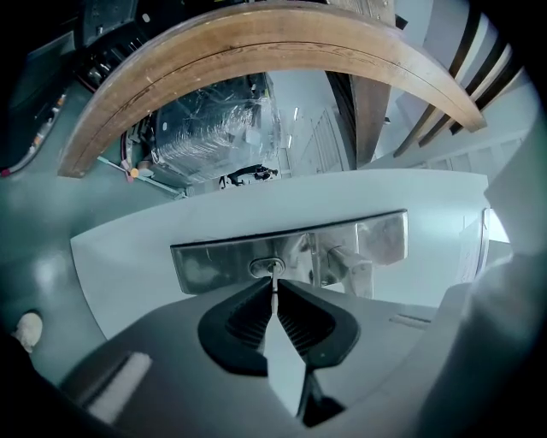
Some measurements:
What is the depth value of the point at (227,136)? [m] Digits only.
0.603

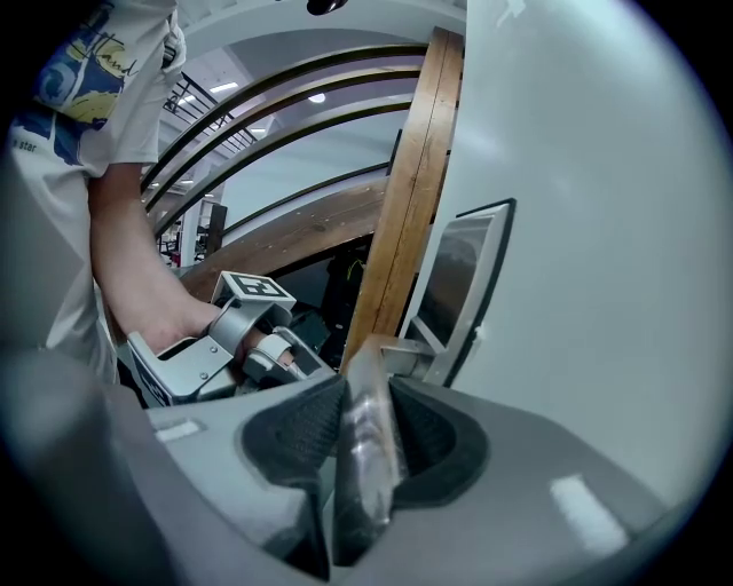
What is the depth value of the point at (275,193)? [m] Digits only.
1.659

